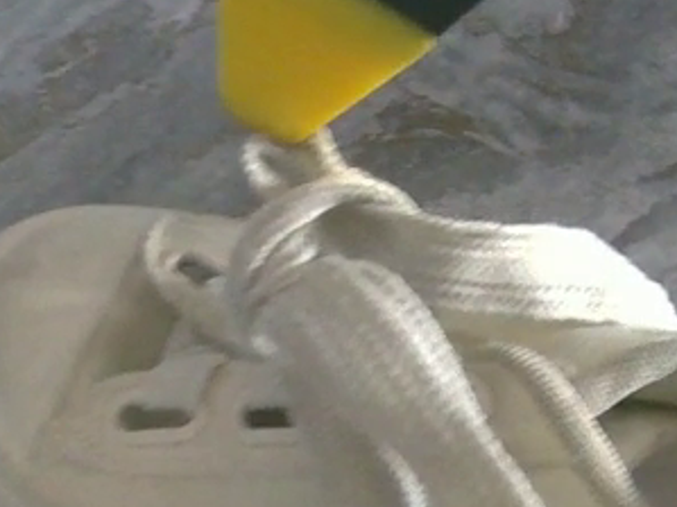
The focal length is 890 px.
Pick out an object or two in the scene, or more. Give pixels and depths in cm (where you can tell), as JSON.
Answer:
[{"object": "shoe", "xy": [259, 469], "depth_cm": 17.3}, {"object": "loose lace", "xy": [415, 426]}]

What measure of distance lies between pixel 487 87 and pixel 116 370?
0.17 meters

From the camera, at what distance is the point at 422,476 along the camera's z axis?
0.438 ft

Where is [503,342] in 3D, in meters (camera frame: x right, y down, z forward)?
(0.028, 0.015, 0.149)

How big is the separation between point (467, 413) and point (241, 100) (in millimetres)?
64

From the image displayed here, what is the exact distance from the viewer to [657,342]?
0.15m

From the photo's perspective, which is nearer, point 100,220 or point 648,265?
point 100,220

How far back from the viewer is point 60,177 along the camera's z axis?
297 mm

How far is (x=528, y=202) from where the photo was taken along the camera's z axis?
0.28m

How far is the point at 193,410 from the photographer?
183 mm

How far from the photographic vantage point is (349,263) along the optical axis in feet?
0.45

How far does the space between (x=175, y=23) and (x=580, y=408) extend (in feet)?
0.81

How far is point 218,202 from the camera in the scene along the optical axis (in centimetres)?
28.5

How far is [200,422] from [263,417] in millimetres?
14

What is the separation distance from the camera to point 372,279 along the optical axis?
135 mm

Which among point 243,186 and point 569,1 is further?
point 569,1

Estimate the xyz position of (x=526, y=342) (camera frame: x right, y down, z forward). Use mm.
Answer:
(32, 15, 150)

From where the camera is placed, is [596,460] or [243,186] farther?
[243,186]
